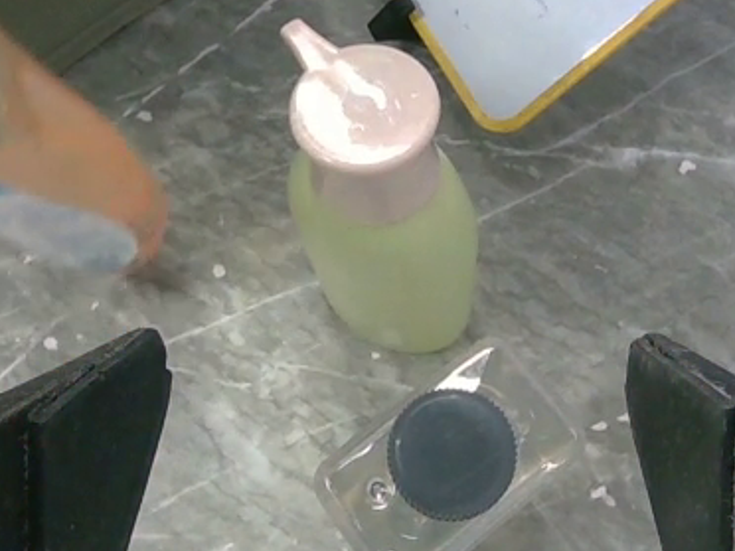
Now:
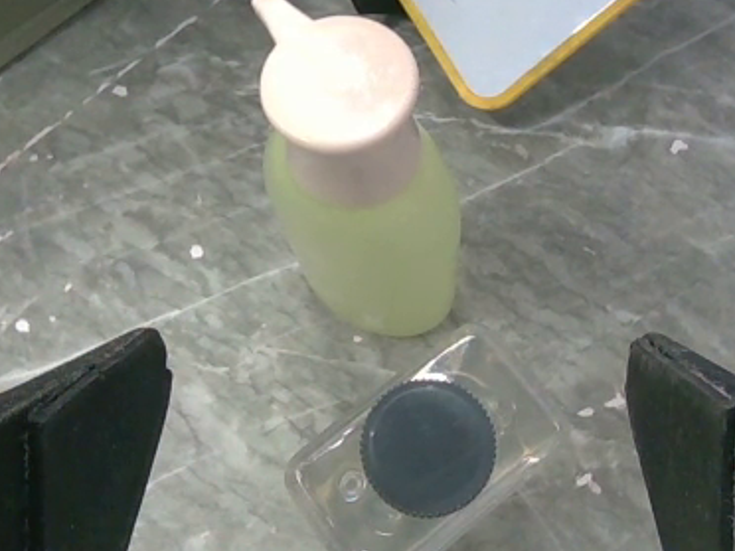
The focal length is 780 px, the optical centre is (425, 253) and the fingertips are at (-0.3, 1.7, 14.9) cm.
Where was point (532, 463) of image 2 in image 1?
[550, 469]
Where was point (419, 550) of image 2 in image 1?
out of view
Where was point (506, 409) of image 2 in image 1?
[525, 418]
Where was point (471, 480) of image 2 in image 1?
[493, 484]
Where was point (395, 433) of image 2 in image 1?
[420, 439]
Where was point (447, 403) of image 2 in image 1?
[470, 411]
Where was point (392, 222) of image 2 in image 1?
[412, 239]
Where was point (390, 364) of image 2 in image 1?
[407, 380]
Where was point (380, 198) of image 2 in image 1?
[400, 217]
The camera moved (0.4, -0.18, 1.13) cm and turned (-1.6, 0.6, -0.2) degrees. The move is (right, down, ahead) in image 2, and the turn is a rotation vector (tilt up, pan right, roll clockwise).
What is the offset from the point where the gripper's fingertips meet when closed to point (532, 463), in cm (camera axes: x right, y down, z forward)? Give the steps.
Same point in image 1: (550, 469)
Lens distortion: small
With the camera's turn undone = (550, 469) rotated by (1.6, -0.6, 0.2) degrees = (540, 446)
Shift in y = 446 - 463 = -17 px
Pixels from centre = 446 - 253 = 193 px
Depth = (focal length × move down - pixels from centre × move ahead) / shift = (780 × (-0.18) - 193 × 1.13) / (-17) = (-140.4 - 218.09) / (-17) = -358.49 / (-17) = 21.1 cm
Right of the camera = (x - centre x) × depth / focal length = (532 - 425) × 21.1 / 780 = 2.9 cm
Down from the camera = (y - centre y) × depth / focal length = (463 - 253) × 21.1 / 780 = 5.7 cm
From the fingertips = (right, down, depth) - fingertips = (2.9, 5.7, 21.1) - (-0.3, 1.7, 14.9) = (3.2, 4.0, 6.2) cm
Would the fingertips close on that exact spot? no
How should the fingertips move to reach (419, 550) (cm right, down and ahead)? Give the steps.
Same point in image 1: out of view, so can't triangulate
Depth ≈ 20.7 cm
Right of the camera = (x - centre x) × depth / focal length = (419 - 425) × 20.7 / 780 = -0.2 cm
Down from the camera = (y - centre y) × depth / focal length = (550 - 253) × 20.7 / 780 = 7.9 cm
From the fingertips = (right, down, depth) - fingertips = (-0.2, 7.9, 20.7) - (-0.3, 1.7, 14.9) = (0.1, 6.2, 5.8) cm
Would the fingertips close on that exact spot? no
